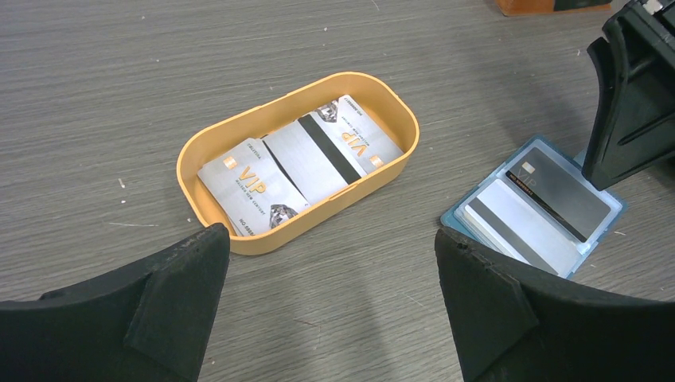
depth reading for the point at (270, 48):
371 mm
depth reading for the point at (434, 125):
343 mm
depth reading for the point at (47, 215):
260 mm
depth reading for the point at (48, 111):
304 mm
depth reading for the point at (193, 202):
232 mm
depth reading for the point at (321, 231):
277 mm
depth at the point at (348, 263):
267 mm
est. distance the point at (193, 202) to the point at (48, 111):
194 mm
